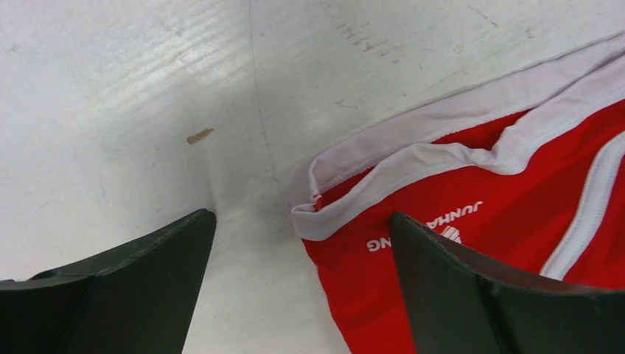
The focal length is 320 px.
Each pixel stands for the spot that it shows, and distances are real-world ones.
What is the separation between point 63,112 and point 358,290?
158 mm

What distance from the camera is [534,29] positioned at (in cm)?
13.4

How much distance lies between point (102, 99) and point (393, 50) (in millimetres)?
119

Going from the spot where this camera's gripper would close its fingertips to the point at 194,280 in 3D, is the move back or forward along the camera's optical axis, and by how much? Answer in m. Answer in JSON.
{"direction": "back", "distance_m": 0.024}

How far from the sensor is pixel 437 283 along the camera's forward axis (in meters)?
0.091

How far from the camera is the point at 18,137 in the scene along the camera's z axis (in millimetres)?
127

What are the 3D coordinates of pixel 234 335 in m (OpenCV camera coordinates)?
(-0.045, 0.091, 0.187)

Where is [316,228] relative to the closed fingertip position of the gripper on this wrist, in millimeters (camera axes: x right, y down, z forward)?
(8, 6, 3)

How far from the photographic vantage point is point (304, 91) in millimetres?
134

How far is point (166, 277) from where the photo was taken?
0.103m

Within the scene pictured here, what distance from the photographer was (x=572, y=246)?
170 millimetres

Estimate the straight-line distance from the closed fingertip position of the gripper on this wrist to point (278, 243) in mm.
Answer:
23

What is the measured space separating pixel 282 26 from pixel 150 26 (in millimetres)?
49

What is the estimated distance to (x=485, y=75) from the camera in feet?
0.458

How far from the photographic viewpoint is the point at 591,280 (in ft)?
0.608

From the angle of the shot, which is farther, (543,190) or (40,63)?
(543,190)

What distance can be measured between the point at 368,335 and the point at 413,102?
132mm

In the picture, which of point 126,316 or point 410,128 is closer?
point 126,316

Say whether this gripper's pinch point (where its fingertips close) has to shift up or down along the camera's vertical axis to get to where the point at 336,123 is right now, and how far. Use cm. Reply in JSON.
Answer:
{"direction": "up", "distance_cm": 4.2}

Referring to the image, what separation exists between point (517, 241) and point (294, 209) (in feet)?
0.398

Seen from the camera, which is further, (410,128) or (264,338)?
(264,338)

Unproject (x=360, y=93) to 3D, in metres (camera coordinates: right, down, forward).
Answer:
(0.021, -0.038, 0.137)

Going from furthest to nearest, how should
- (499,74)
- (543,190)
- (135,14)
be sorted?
(543,190), (499,74), (135,14)

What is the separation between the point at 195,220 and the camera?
0.418ft

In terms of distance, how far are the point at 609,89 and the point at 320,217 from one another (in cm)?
14.4

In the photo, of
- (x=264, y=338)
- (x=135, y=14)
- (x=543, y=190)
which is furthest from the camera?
(x=264, y=338)

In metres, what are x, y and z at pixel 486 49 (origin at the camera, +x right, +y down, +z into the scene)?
(0.075, -0.056, 0.135)
